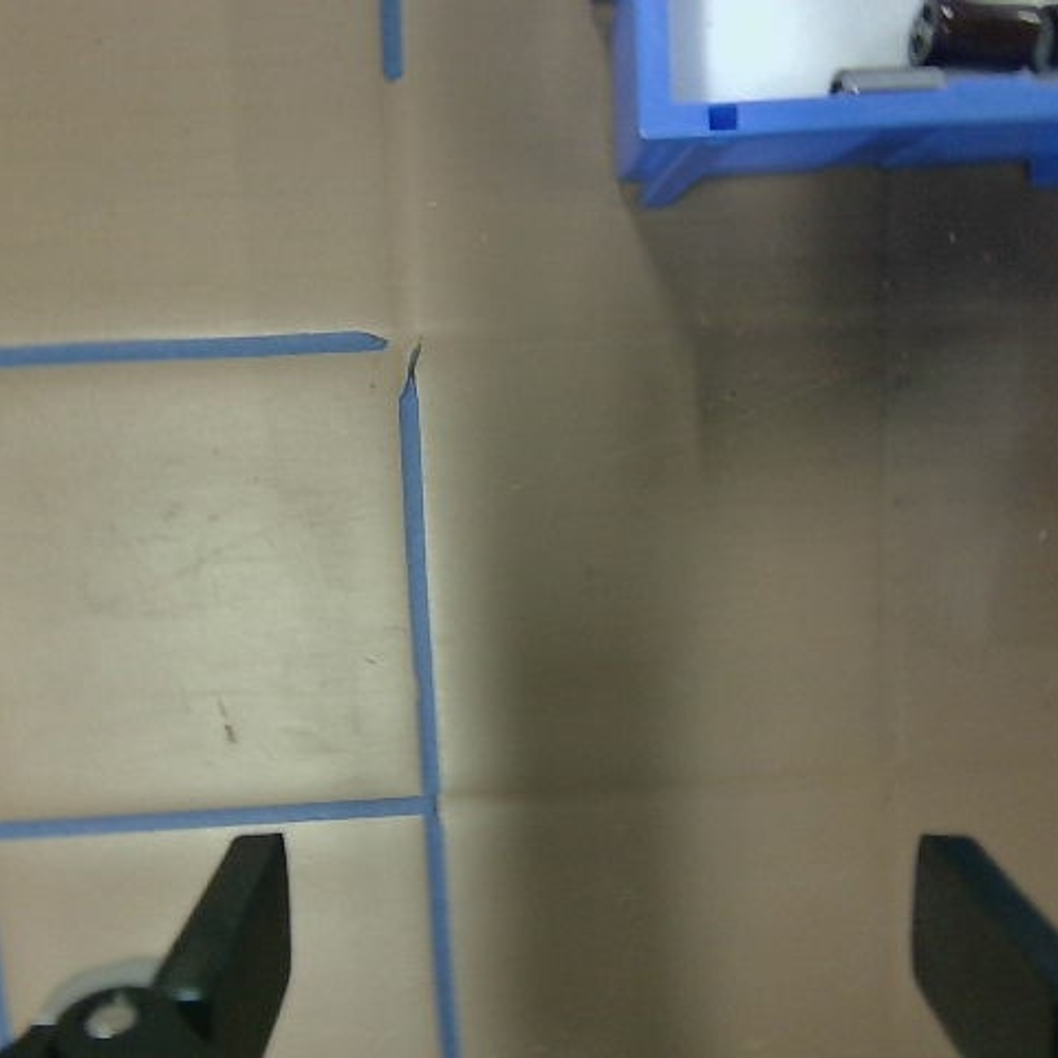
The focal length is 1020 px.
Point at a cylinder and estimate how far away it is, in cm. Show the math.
Position in the image: (981, 34)
Edges: (913, 31), (1041, 37)
Apparent size = sqrt((1041 - 913)^2 + (37 - 31)^2) = 128 px
True size: about 5.4 cm
Depth = focal length * true size / apparent size = 1020 * 5.4 / 128 = 43.0 cm
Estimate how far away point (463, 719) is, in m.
0.519
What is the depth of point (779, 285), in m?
0.495
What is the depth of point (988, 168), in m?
0.491
